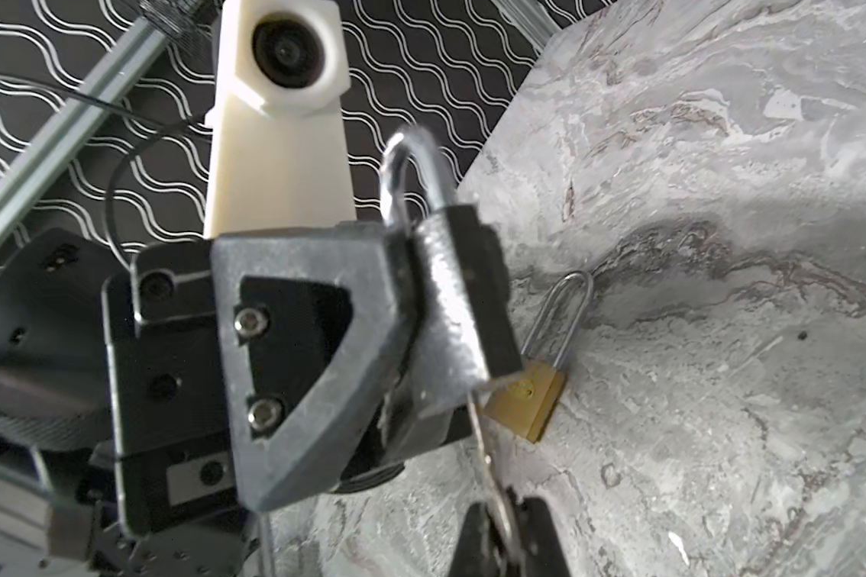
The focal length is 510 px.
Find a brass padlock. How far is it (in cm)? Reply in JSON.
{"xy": [525, 401], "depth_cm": 33.2}
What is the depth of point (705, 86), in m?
0.399
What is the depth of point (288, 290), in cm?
13.2
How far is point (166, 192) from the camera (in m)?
0.614
